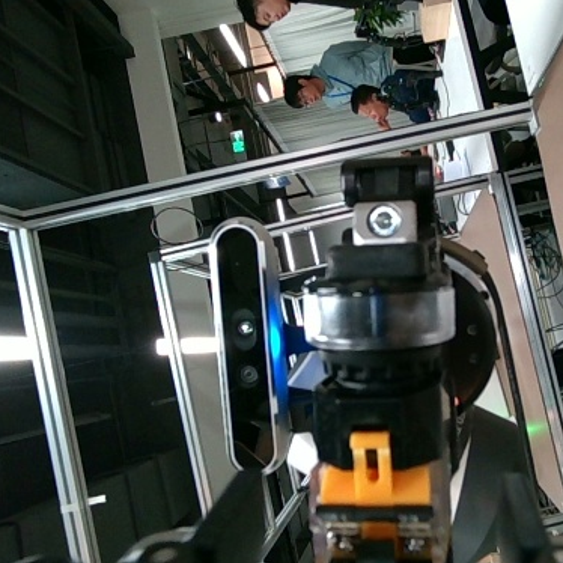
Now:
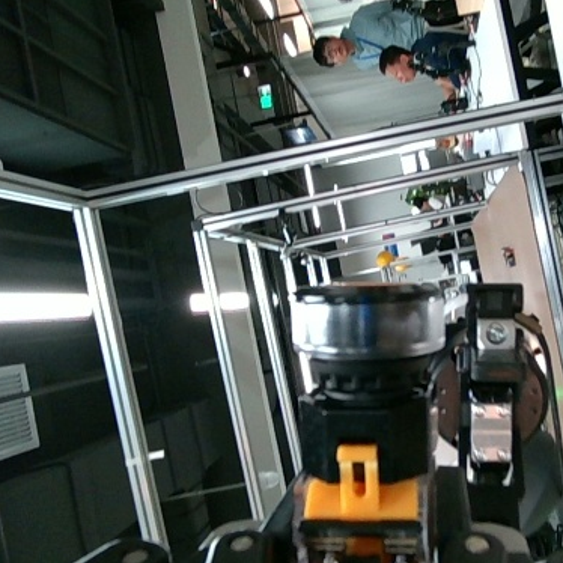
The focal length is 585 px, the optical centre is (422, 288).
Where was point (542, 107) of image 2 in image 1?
[508, 116]
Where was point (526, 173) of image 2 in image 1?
[497, 197]
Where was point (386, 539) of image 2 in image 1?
moved
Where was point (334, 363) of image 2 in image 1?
moved
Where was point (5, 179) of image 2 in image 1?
out of view
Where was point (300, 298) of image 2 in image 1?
moved
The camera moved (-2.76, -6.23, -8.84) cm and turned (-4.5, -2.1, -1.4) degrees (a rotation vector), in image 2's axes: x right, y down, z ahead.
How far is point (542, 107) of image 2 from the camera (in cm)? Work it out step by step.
Same point in image 1: (508, 116)
Lens distortion: small
With the camera's turn undone = (508, 116) rotated by (4.5, 2.1, 1.4) degrees = (538, 66)
Shift in y = 66 − 107 = -41 px
Pixels from centre = 66 − 288 = -222 px
Depth = (focal length × move down − pixels from centre × move ahead) / shift = (585 × (-6.23) − (-222) × (-8.84)) / (-41) = (-3644.55 − 1962.48) / (-41) = -5607.03 / (-41) = 136.8 cm
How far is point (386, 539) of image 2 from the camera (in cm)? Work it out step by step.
Same point in image 1: it moved, so can't triangulate
Depth by eye ≈ 12.2 cm
